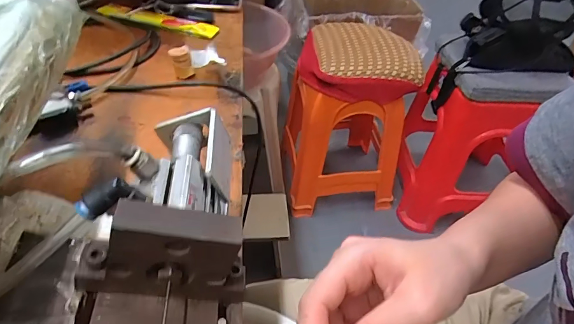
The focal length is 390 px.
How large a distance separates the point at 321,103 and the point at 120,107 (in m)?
0.645

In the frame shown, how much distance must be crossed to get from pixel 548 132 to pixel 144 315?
32.2 centimetres

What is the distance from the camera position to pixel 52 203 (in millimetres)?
296

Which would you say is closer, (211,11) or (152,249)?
(152,249)

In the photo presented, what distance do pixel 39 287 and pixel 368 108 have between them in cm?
91.5

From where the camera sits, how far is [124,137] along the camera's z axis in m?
0.431

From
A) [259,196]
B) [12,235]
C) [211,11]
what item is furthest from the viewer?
[259,196]

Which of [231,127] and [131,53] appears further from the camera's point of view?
[131,53]

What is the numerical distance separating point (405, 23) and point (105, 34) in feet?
3.670

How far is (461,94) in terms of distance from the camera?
1008 millimetres

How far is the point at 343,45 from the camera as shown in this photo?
1046 millimetres

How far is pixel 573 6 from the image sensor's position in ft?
2.927

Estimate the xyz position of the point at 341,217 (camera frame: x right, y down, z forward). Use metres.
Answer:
(0.184, 0.188, 1.312)

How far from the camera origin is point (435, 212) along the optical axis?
120.6cm

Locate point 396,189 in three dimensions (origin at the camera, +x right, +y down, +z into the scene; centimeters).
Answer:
(35.8, 9.1, 127.3)

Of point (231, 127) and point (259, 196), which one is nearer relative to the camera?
point (231, 127)

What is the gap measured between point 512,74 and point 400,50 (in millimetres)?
281

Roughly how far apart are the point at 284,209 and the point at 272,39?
586 mm

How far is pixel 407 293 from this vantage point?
0.672 feet

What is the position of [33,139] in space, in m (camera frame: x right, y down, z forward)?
(-0.266, -0.024, 0.408)

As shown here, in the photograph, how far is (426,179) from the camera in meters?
1.166

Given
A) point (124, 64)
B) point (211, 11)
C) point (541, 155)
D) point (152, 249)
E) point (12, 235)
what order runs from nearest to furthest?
point (152, 249) < point (12, 235) < point (541, 155) < point (124, 64) < point (211, 11)

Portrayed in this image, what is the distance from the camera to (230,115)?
0.460 m
